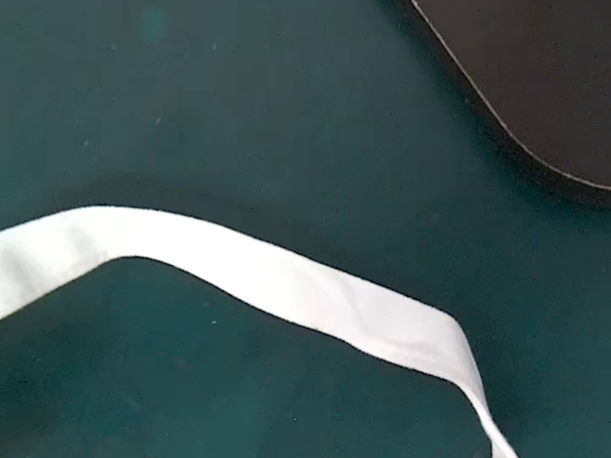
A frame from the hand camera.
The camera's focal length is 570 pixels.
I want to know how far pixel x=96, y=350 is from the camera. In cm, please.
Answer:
about 25 centimeters
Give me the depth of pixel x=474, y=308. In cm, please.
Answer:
about 22 centimeters
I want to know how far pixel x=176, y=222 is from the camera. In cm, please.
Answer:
about 24 centimeters
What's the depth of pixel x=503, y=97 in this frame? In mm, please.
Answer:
about 231 millimeters
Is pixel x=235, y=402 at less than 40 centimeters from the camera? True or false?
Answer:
true
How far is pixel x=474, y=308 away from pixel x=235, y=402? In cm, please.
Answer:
about 10 centimeters
